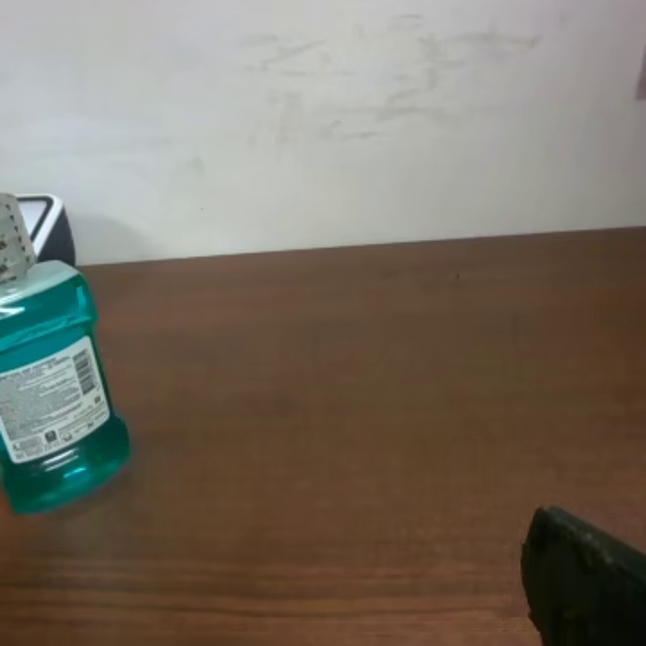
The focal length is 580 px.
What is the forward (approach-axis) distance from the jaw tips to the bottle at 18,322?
About 182 mm.

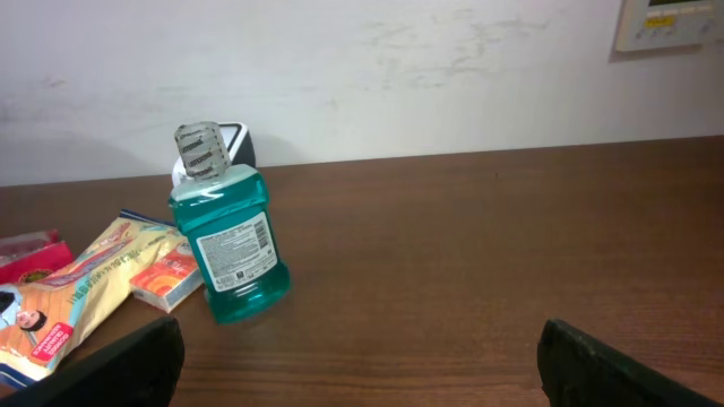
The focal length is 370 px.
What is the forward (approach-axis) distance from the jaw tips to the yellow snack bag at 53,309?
About 168 mm.

